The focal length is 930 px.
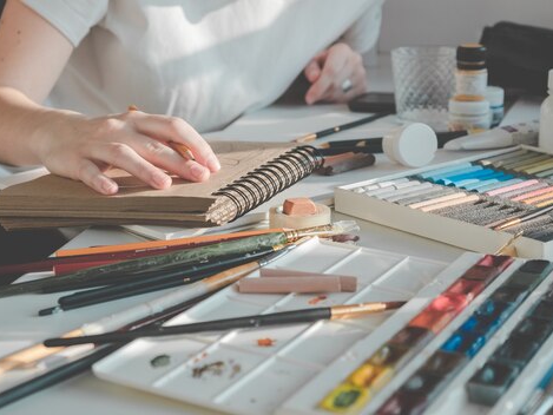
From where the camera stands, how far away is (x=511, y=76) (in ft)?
4.34

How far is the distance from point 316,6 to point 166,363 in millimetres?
937

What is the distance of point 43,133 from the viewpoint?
98 cm

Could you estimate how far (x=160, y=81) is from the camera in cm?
127

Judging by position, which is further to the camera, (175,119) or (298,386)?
(175,119)

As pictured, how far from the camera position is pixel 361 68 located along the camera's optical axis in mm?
1417

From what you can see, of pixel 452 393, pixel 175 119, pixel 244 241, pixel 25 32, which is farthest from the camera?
pixel 25 32

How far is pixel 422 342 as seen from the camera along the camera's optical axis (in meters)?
0.54

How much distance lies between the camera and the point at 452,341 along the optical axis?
0.55 metres

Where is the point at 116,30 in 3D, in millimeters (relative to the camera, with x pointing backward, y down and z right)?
(-1214, -231, -209)

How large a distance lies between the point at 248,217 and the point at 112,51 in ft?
1.66

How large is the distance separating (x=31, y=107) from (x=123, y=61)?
9.2 inches

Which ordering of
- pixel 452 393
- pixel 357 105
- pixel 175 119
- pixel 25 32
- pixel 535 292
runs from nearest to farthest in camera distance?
pixel 452 393
pixel 535 292
pixel 175 119
pixel 25 32
pixel 357 105

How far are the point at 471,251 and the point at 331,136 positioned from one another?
453mm

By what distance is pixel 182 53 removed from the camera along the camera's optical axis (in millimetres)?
1266

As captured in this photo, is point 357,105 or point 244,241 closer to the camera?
point 244,241

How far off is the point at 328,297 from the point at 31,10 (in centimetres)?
64

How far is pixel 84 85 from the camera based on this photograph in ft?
4.38

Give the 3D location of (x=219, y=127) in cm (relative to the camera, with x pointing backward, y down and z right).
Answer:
(-136, -12, -8)

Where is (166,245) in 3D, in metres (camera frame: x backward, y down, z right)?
(-0.75, 0.03, -0.09)

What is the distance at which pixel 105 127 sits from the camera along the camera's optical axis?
3.00 feet

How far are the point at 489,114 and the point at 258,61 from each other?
14.4 inches

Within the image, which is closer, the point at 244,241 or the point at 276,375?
the point at 276,375
